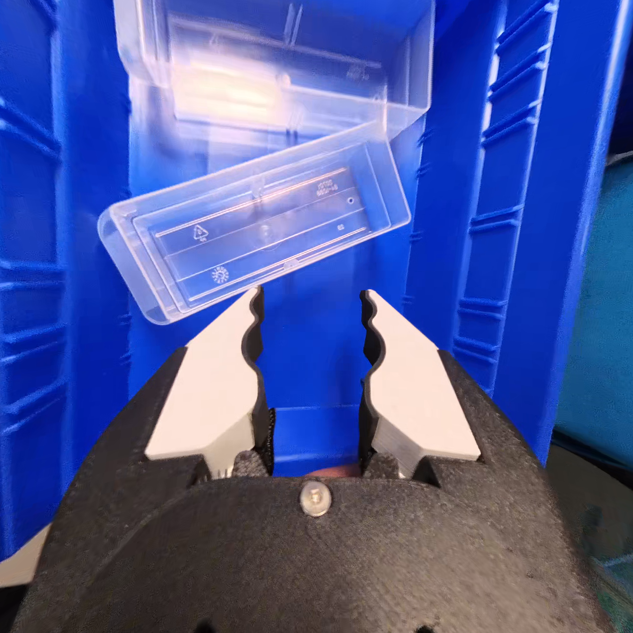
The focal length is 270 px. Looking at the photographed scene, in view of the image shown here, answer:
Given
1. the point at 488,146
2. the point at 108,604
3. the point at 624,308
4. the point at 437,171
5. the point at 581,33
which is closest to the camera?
the point at 108,604

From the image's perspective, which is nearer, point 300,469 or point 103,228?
point 103,228

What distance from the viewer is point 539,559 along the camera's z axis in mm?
47

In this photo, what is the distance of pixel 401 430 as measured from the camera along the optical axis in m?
0.067

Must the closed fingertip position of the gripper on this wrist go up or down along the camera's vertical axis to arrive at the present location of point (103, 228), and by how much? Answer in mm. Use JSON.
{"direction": "up", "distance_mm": 24}

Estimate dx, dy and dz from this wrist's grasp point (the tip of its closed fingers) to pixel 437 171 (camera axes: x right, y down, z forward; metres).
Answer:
(0.082, -0.082, 0.025)

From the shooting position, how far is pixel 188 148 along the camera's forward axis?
156 mm

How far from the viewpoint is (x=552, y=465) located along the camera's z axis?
1.611 meters

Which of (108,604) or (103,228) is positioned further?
(103,228)

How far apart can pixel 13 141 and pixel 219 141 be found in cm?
9.9

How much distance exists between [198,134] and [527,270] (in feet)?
0.629

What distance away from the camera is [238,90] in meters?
0.132

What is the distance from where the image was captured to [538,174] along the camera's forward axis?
123mm

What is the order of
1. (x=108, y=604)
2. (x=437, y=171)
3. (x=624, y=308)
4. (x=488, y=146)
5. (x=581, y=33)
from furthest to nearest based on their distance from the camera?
(x=624, y=308)
(x=437, y=171)
(x=488, y=146)
(x=581, y=33)
(x=108, y=604)

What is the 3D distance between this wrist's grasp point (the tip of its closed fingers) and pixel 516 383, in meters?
0.112

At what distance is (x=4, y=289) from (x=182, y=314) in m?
0.061

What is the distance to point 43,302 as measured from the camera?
9.8 cm

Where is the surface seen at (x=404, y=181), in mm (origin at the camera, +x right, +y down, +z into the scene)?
(64, -98, 193)

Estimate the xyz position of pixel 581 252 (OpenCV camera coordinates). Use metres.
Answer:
(0.109, -0.026, 0.110)

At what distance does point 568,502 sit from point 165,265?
257.2 centimetres

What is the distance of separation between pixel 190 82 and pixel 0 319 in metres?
0.126

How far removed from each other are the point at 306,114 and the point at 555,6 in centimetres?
11.9

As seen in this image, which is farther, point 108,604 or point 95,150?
point 95,150

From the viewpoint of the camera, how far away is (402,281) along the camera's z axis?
20.3 centimetres

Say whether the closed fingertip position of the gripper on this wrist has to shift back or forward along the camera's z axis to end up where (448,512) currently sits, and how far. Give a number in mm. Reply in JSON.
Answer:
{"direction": "back", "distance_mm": 104}

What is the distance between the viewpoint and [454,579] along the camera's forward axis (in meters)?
0.042

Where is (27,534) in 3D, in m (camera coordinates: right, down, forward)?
(-0.107, 0.081, 0.098)
